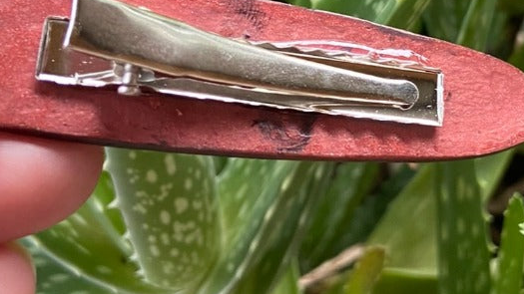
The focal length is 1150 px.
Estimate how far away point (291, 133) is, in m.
0.17
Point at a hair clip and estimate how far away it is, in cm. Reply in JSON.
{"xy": [224, 72], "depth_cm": 16.1}
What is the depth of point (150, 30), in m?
0.16
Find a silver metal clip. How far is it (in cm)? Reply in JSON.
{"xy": [234, 65], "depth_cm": 16.2}
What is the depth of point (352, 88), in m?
0.17
